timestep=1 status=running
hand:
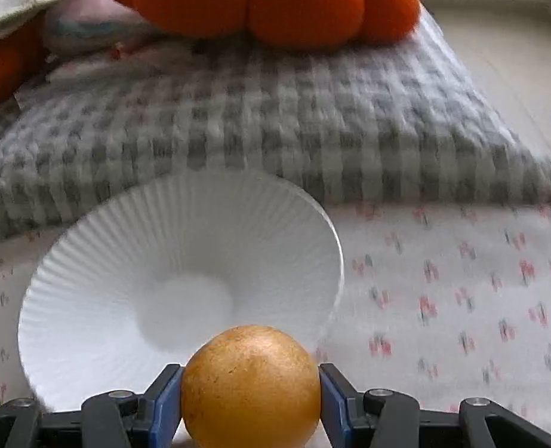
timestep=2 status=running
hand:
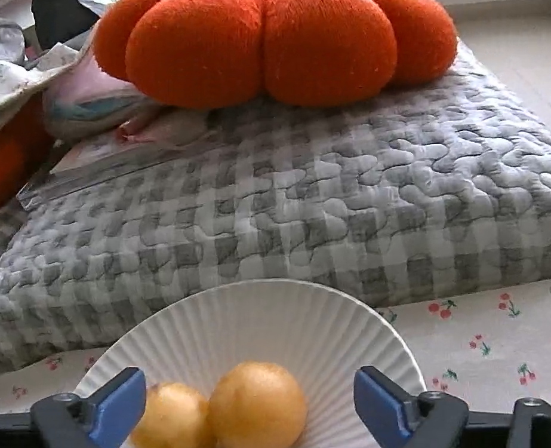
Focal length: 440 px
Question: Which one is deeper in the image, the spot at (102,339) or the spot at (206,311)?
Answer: the spot at (102,339)

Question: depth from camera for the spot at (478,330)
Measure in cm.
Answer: ~23.9 cm

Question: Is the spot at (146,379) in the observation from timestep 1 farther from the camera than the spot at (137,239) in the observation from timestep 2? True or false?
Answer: false

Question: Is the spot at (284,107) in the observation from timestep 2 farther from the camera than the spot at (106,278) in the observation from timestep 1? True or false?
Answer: true

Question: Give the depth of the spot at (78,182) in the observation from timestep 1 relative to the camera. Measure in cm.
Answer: ~36.5 cm

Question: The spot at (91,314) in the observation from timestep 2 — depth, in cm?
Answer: ~31.5 cm

